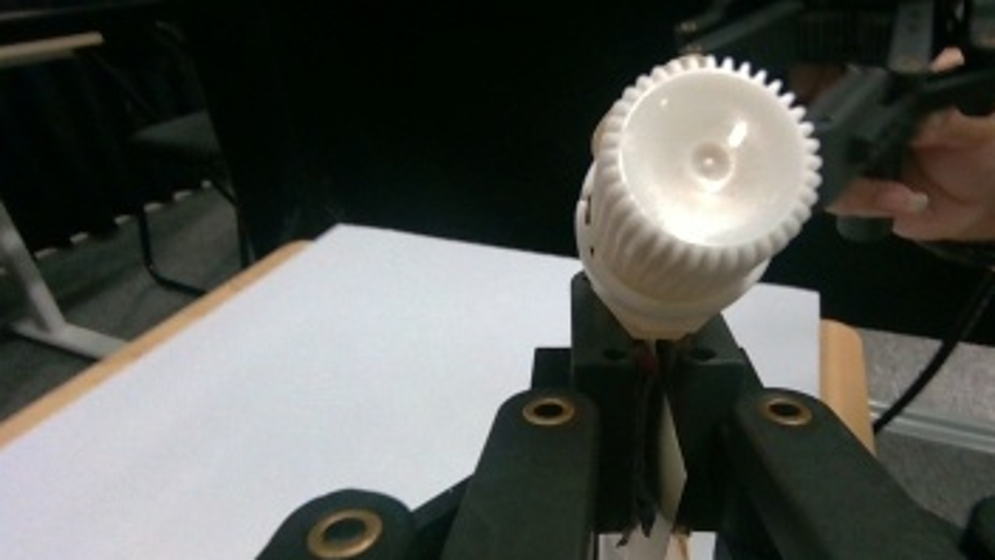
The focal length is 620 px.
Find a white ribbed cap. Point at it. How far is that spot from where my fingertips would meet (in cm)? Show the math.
Where the fingertips would meet: at (626, 336), depth ≈ 11.4 cm
White ribbed cap: at (696, 202), depth ≈ 6.8 cm
Ahead = object depth − fingertip depth = 6.8 − 11.4 = -4.6 cm
Right of the fingertips ≈ 0.4 cm
Down from the fingertips ≈ -1.8 cm
Straight-line distance = √(ahead² + right² + down²) = √((-4.6)² + 0.4² + (-1.8)²) = 5.0 cm
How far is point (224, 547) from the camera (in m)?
0.329
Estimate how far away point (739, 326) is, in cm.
50.2
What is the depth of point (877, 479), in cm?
6.1
